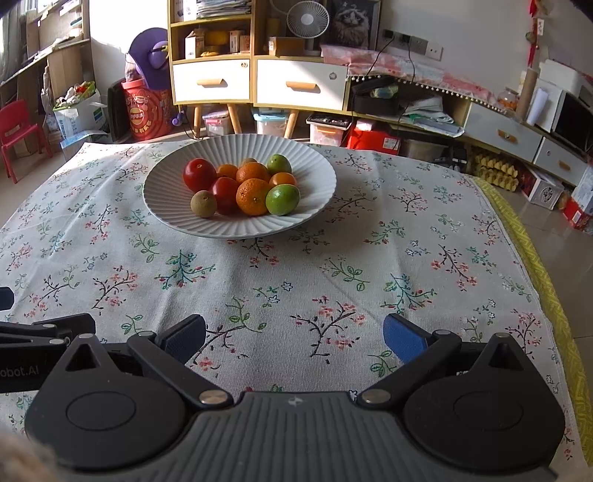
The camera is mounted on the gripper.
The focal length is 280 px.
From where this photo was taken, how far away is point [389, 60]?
33.5 inches
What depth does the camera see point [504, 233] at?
11.5 inches
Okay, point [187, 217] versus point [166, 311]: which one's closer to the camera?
point [166, 311]
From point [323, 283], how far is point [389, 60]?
41.7 inches
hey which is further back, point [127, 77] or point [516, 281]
point [127, 77]
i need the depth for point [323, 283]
9.0 inches
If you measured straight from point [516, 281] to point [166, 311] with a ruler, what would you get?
13.7 inches
